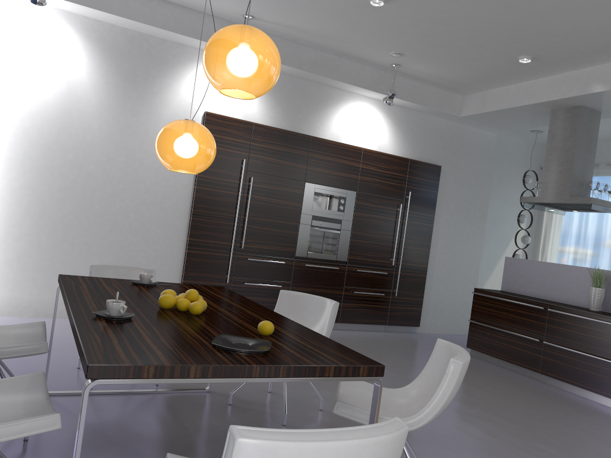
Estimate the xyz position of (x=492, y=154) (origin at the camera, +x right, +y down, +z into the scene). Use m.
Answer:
(2.95, -1.17, 8.34)

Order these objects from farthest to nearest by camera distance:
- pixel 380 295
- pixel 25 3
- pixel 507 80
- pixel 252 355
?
pixel 380 295, pixel 507 80, pixel 25 3, pixel 252 355

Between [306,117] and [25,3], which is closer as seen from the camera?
[25,3]

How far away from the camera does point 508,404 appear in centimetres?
469

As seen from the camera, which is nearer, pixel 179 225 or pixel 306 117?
pixel 179 225

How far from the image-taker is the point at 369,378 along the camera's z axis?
210 centimetres

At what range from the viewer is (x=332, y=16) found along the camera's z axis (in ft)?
17.9

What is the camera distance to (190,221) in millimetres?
6170

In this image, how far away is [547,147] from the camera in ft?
21.7

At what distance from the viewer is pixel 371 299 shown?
24.2ft

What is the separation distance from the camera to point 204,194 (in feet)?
20.3

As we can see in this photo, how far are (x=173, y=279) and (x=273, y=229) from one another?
1.36 m

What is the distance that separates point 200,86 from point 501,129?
4.58 meters

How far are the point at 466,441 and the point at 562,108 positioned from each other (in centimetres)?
461

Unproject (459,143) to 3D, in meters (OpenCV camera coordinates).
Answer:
(2.33, -1.30, 8.01)

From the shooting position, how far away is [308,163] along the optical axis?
22.3ft

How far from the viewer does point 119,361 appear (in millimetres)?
1692

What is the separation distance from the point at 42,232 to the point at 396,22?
424 cm

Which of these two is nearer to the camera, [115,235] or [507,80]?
[115,235]

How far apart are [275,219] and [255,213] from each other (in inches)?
10.9

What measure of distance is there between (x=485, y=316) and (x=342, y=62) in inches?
143

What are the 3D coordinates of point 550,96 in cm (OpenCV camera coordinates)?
(290, -157, 627)

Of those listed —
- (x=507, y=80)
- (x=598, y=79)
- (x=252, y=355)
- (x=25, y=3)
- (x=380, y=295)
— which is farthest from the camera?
(x=380, y=295)
